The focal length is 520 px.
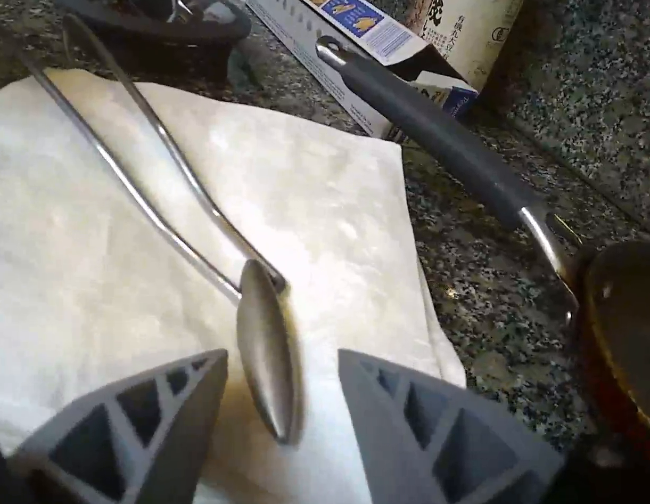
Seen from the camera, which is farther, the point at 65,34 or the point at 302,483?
the point at 65,34

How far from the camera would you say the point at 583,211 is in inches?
15.20

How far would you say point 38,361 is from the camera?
0.348 feet

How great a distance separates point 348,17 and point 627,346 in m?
0.287

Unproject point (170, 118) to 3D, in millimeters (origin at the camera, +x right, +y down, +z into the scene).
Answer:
(-63, -55, 205)

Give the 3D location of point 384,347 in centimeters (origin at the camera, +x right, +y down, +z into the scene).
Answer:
(1.6, 2.6, 14.3)

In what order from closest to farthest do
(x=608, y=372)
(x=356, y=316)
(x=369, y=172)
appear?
(x=356, y=316) → (x=608, y=372) → (x=369, y=172)

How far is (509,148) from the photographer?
440 mm

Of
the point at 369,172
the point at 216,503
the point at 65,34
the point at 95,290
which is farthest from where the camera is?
the point at 65,34

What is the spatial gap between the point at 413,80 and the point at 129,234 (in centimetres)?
24.2

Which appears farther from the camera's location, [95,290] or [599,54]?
[599,54]

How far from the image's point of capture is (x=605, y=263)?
0.245 metres

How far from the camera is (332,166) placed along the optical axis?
210mm

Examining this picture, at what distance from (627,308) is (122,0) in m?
0.422

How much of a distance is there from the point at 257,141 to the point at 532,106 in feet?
1.145

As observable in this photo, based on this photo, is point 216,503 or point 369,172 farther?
point 369,172

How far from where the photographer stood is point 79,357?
4.34 inches

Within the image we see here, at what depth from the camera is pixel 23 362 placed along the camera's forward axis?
0.343 feet

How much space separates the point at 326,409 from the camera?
0.125 m

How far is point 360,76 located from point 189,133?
4.46 inches

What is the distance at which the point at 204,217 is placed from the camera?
166mm

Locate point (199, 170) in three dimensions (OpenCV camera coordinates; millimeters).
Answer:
(-45, -29, 185)

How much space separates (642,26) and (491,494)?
16.77 inches
